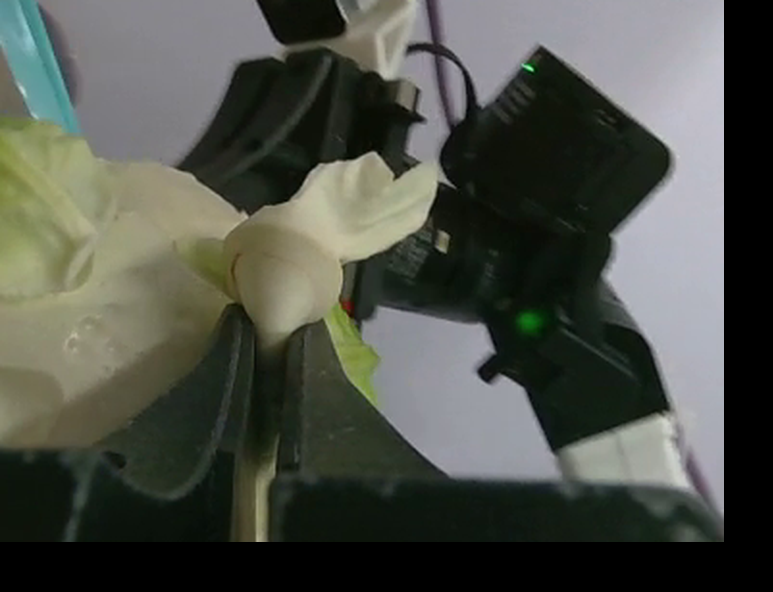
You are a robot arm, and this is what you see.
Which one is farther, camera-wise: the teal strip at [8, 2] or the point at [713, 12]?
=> the point at [713, 12]
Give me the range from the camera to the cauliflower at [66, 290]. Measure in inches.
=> 5.3 in
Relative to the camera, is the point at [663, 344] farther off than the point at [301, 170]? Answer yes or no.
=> yes
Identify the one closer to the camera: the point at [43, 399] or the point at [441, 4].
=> the point at [43, 399]
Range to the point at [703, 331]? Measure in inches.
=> 30.1 in
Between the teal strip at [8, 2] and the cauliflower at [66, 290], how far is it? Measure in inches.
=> 3.9 in
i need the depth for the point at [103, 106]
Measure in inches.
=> 28.6 in
